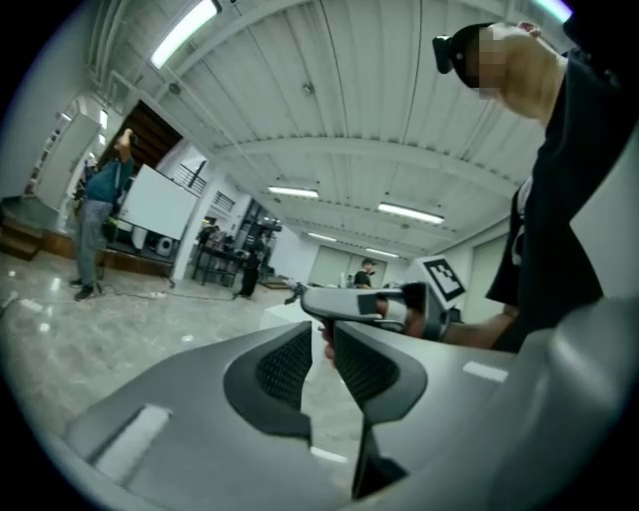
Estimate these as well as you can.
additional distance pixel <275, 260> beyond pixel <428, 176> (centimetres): 378
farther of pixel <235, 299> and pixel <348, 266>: pixel <348, 266>
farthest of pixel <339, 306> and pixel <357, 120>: pixel <357, 120>
